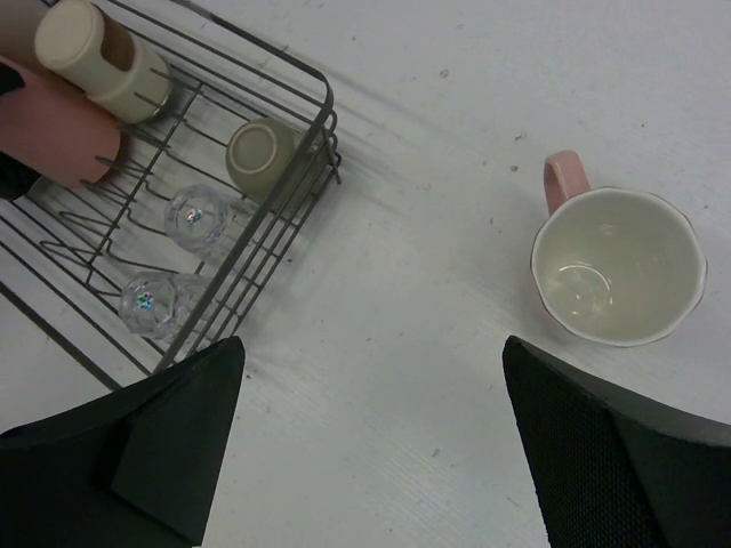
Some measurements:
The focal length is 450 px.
Which direction, right or left, gets the beige cup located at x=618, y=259 over to the dish rack located at x=87, y=236? Answer: Left
Look at the dish rack located at x=87, y=236. Is the beige cup closer to the camera than that, or farther? Answer: Closer
